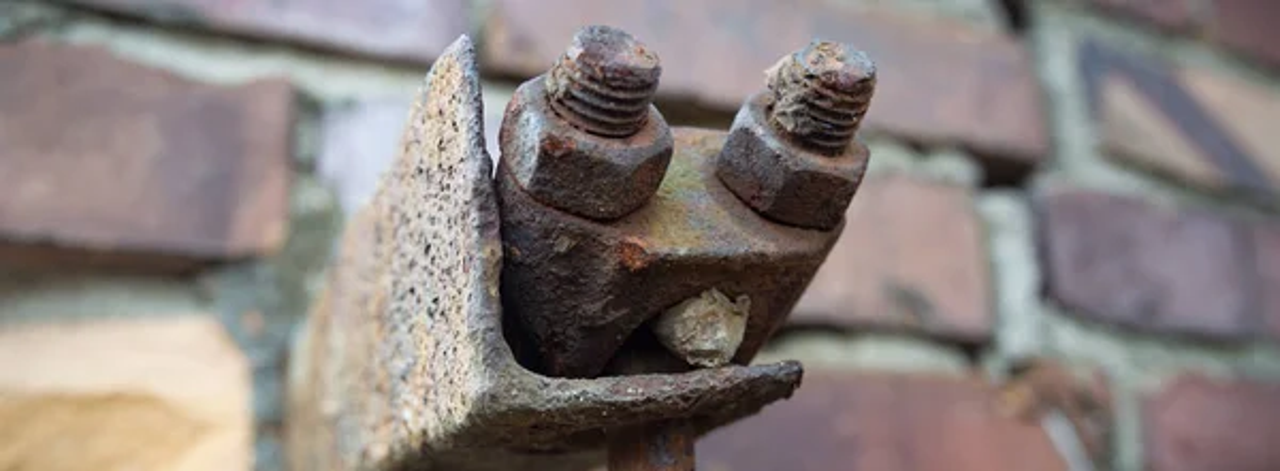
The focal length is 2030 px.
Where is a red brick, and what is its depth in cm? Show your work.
Pixel: (1146, 265)
Opposite edges: (1042, 231), (1253, 301)
Size in the image = √((1253 - 1042)² + (301 - 231)²) = 222 px
Real size ≈ 11.5 cm
Depth = focal length × real size / size in the image = 2030 × 11.5 / 222 = 105.2 cm
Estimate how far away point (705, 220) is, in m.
0.539
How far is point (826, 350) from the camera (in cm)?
93.2
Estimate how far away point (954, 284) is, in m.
0.978
